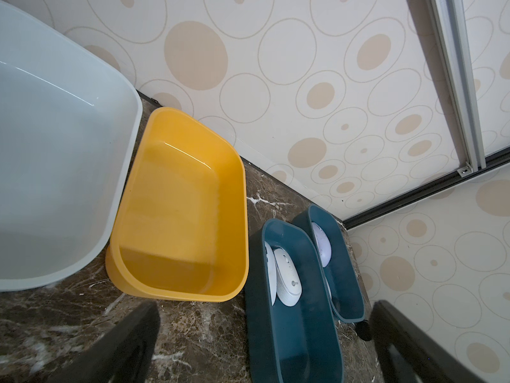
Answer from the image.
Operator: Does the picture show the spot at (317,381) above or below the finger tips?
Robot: below
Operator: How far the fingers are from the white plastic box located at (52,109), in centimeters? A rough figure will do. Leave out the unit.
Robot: 33
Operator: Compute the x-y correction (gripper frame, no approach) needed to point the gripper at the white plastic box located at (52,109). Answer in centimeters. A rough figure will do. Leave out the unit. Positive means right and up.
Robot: -25, 5
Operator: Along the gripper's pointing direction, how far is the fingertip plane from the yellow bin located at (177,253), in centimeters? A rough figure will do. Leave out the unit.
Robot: 16
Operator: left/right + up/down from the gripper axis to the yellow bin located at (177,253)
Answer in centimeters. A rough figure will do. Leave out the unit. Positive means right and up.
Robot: -11, -11
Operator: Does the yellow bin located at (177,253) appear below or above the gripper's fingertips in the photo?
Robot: above
